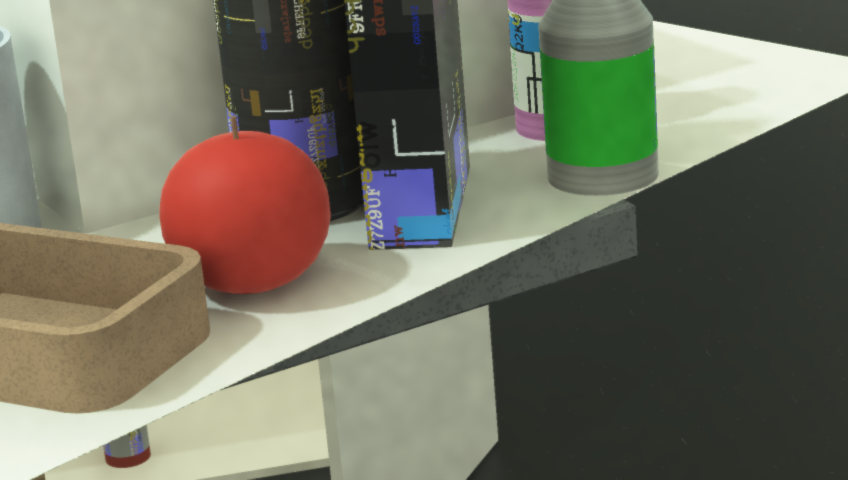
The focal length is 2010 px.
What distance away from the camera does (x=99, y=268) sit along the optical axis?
2.904 ft

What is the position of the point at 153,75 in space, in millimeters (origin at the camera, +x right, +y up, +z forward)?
(-132, 80, 981)

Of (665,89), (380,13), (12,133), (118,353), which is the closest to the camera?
(118,353)

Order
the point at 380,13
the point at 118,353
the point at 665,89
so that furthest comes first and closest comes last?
1. the point at 665,89
2. the point at 380,13
3. the point at 118,353

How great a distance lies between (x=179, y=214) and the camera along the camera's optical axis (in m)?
0.871

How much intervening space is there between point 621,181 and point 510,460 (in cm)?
149.3

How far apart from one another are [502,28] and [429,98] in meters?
0.187

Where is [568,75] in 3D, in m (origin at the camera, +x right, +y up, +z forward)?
(0.069, 0.079, 0.961)

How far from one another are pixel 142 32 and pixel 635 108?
0.241m

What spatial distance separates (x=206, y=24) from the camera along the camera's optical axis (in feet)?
3.242

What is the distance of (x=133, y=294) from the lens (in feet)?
2.893

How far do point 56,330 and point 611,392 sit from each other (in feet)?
6.034

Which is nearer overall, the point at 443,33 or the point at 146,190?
the point at 443,33

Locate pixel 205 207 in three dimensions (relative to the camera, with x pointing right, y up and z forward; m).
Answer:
(-0.094, 0.014, 0.863)

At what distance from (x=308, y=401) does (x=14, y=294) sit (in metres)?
1.702

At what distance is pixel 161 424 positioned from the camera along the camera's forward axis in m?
2.579

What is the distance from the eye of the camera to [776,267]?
9.554 ft

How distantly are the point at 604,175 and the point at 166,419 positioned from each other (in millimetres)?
1690

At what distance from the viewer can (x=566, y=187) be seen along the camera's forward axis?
3.234 feet

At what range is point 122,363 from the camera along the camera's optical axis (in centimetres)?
80.5

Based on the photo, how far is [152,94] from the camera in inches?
38.74

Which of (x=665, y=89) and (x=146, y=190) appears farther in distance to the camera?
(x=665, y=89)
